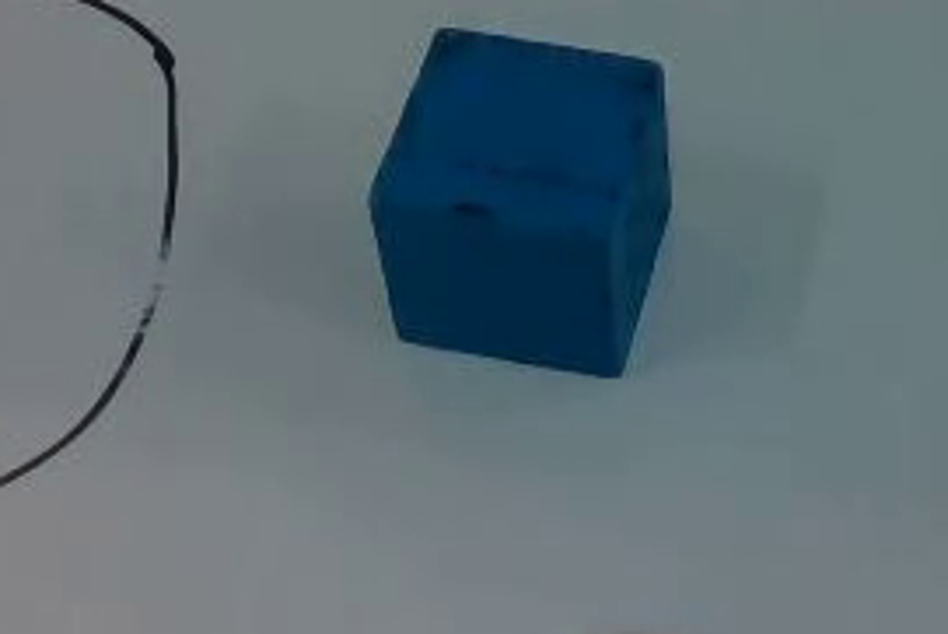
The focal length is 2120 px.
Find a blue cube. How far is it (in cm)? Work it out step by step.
Location: (522, 190)
Opposite edges: (495, 354), (547, 43)
Span in the image = √((547 - 495)² + (354 - 43)²) = 315 px
Physical span ≈ 6.7 cm
Depth = focal length × physical span / span in the image = 2120 × 6.7 / 315 = 45.1 cm
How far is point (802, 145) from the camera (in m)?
0.503
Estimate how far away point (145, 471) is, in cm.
44.6
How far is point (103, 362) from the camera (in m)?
0.463
